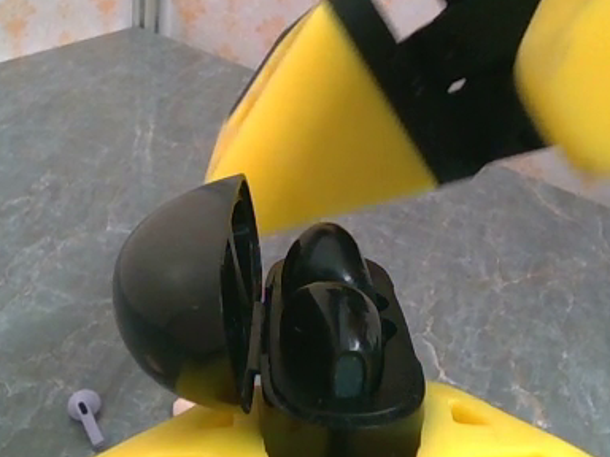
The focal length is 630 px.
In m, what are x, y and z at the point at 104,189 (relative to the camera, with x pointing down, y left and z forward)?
(-0.032, 0.164, 0.518)

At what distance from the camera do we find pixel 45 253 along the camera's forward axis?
443 millimetres

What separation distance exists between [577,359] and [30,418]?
0.35 metres

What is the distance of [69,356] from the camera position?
374 mm

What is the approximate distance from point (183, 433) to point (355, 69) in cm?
10.8

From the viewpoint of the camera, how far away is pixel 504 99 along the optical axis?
15.8 centimetres

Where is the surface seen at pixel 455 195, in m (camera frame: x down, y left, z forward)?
(-0.032, -0.146, 0.602)

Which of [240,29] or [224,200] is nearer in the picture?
[224,200]

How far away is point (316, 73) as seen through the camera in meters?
0.15

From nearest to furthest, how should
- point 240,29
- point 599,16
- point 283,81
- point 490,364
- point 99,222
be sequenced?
point 599,16, point 283,81, point 490,364, point 99,222, point 240,29

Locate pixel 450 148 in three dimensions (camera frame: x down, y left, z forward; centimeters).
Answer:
(-2.2, -4.0, 17.1)

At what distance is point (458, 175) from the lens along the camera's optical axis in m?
0.17

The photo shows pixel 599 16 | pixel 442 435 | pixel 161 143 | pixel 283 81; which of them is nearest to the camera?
pixel 599 16

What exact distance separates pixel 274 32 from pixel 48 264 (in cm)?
48.6

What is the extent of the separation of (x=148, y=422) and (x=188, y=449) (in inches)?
11.64

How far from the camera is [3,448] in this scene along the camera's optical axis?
32.2 cm

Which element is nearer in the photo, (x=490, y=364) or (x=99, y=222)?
(x=490, y=364)

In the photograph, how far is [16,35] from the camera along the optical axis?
0.72m

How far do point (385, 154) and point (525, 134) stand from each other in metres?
0.04

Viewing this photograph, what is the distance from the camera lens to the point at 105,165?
1.789 ft

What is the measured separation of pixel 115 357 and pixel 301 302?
32.9 centimetres

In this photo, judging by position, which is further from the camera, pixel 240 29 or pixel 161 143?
pixel 240 29

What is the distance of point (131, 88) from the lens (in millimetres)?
679
